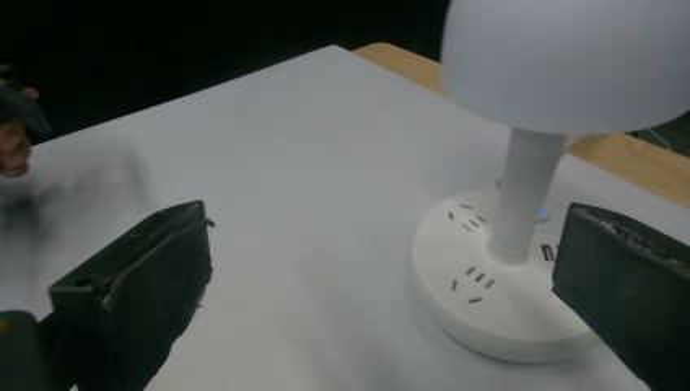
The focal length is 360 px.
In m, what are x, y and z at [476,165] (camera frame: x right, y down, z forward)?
(0.121, -0.027, 0.324)

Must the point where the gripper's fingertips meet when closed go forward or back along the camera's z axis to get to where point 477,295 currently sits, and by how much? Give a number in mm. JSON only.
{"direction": "forward", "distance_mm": 84}

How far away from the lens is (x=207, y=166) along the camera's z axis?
0.370 meters

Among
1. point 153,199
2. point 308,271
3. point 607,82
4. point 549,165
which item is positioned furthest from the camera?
point 153,199

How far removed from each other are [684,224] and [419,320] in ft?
0.679

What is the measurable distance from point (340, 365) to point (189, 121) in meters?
0.368

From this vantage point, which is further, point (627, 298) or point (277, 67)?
point (277, 67)

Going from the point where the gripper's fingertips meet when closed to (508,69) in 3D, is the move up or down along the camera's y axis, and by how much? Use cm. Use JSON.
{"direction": "up", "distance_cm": 4.7}

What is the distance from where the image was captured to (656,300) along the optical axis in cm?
6.3

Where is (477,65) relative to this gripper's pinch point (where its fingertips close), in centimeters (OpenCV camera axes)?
(3.7, -5.1, 0.8)

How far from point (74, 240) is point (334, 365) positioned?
0.262 m

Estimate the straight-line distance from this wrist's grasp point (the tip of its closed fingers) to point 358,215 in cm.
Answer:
18.2

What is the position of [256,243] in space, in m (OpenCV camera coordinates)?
(-0.071, 0.039, 0.283)

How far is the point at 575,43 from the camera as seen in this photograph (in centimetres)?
10.1

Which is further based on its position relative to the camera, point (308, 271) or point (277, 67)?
point (277, 67)

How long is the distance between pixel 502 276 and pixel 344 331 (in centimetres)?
10.0

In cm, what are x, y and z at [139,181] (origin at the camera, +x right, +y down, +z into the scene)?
(-21.2, -1.4, 36.3)

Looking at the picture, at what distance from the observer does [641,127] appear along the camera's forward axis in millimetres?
109

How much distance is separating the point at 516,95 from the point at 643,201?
0.238m

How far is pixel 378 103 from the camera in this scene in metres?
0.429

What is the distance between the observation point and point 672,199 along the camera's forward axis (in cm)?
29.7

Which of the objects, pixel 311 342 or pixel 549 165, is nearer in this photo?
pixel 549 165

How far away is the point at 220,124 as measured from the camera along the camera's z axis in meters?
0.434

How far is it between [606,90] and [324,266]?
0.199m

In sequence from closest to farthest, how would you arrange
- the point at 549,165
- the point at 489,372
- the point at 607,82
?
the point at 607,82 < the point at 549,165 < the point at 489,372

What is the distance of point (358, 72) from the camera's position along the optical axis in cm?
50.5

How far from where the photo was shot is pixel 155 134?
0.435m
